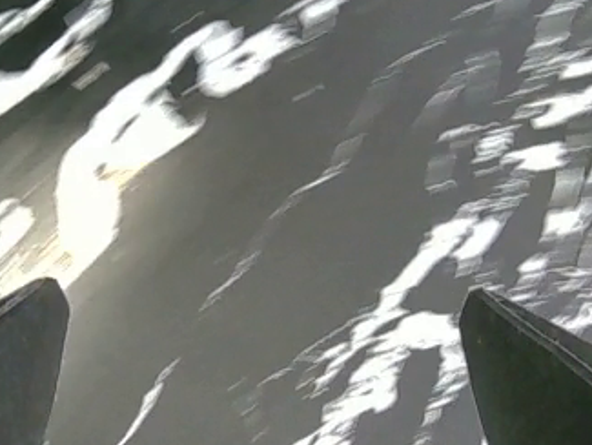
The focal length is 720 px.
Input: distance the point at [212, 362] and the point at [37, 68]
(A) 0.074 m
(B) 0.050 m
(C) 0.110 m
Output: C
Input: What distance is the point at [26, 278] from the camera at?
(A) 0.360 m
(B) 0.191 m
Output: B
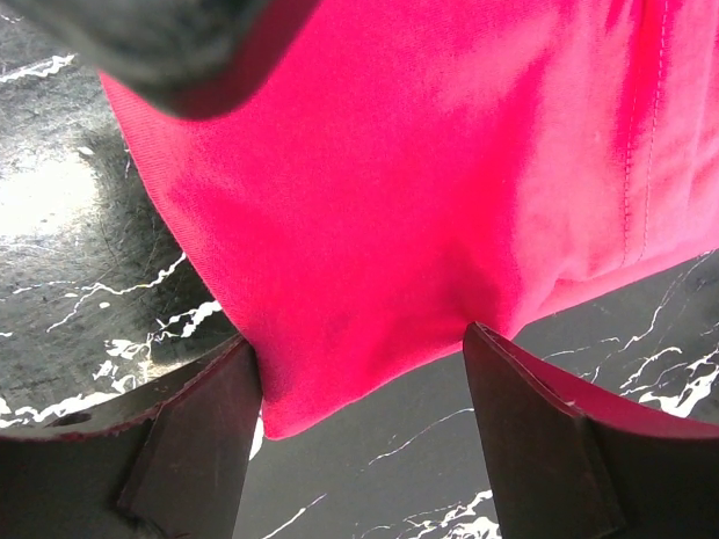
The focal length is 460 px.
Input: distance the point at [696, 242] and the point at [348, 361]
(A) 0.215 m
(B) 0.150 m
Output: B
Input: What distance is the point at [696, 242] from the camera at?
(A) 0.084 m
(B) 0.180 m
Output: B
